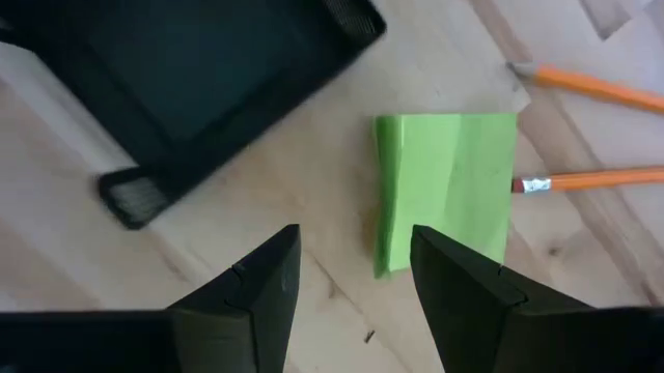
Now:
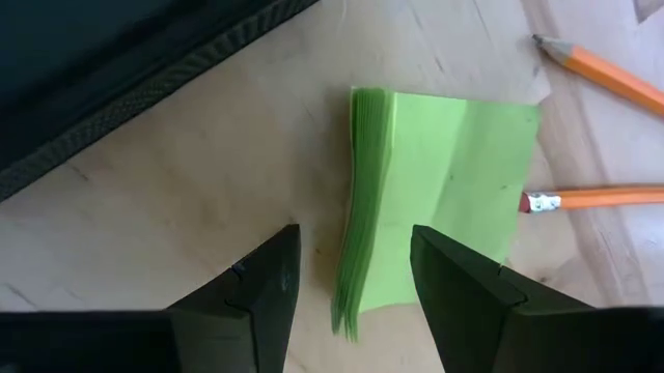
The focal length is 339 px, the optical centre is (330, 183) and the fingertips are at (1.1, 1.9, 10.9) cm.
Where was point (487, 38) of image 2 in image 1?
[471, 70]
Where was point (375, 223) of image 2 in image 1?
[393, 213]
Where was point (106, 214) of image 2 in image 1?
[236, 205]
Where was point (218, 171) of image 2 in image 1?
[298, 175]
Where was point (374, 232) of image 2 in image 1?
[394, 220]
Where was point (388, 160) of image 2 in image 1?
[399, 166]
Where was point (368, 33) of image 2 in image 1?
[385, 78]
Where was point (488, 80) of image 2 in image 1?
[476, 98]
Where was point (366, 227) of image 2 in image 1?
[387, 216]
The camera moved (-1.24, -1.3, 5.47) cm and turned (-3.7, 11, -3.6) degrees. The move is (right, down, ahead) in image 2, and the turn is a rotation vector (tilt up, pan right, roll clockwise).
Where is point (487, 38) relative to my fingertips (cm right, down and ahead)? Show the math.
Same point in image 1: (471, 70)
Lens distortion: small
With the camera's turn undone = (471, 70) rotated by (3.7, -11, 3.6) degrees = (409, 60)
Shift in x = 409 - 487 = -78 px
Pixels from centre = 409 - 330 = 79 px
Depth = (focal length · move right - pixels from centre · move ahead) / shift = (339 · (-1.24) - 79 · 5.47) / (-78) = (-420.36 - 432.13) / (-78) = -852.49 / (-78) = 10.9 cm
Right of the camera = (x - centre x) · depth / focal length = (487 - 330) · 10.9 / 339 = 5.0 cm
Down from the camera = (y - centre y) · depth / focal length = (38 - 183) · 10.9 / 339 = -4.7 cm
Offset = (right, down, depth) - fingertips = (5.0, -4.7, 10.9) - (1.1, 1.9, 10.9) = (3.9, -6.6, 0.0) cm
Between the fingers? no
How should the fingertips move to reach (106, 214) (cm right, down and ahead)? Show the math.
Same point in image 1: (236, 205)
Lens distortion: small
With the camera's turn undone = (236, 205) rotated by (3.7, -11, 3.6) degrees = (161, 175)
Shift in x = 161 - 106 = 55 px
Pixels from centre = 161 - 330 = -169 px
Depth = (focal length · move right - pixels from centre · move ahead) / shift = (339 · (-1.24) - (-169) · 5.47) / 55 = (-420.36 - (-924.43)) / 55 = 504.07 / 55 = 9.2 cm
Right of the camera = (x - centre x) · depth / focal length = (106 - 330) · 9.2 / 339 = -6.1 cm
Down from the camera = (y - centre y) · depth / focal length = (214 - 183) · 9.2 / 339 = 0.8 cm
Offset = (right, down, depth) - fingertips = (-6.1, 0.8, 9.2) - (1.1, 1.9, 10.9) = (-7.2, -1.1, -1.7) cm
Between the fingers? no
